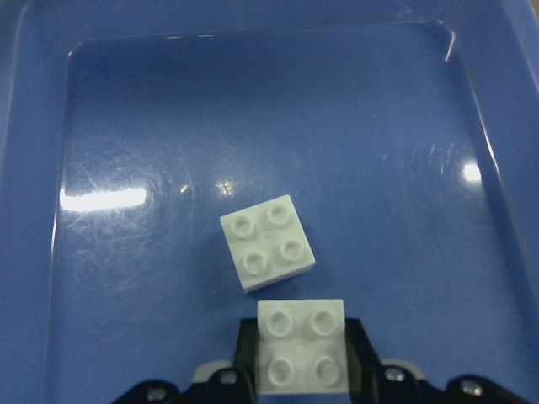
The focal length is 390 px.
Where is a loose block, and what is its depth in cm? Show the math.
Location: (267, 242)
Endpoints: (253, 205), (281, 279)
Span in the image = √((281 − 253)² + (279 − 205)²) = 79 px
Actual span ≈ 3.4 cm
Depth = focal length × actual span ÷ span in the image = 390 × 3.4 ÷ 79 = 16.8 cm
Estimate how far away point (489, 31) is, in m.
0.202
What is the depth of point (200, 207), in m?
0.190
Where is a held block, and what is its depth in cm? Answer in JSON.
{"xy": [301, 345], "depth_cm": 14.3}
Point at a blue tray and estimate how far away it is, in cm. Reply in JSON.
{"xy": [151, 100], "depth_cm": 20.9}
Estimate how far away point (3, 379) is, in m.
0.147
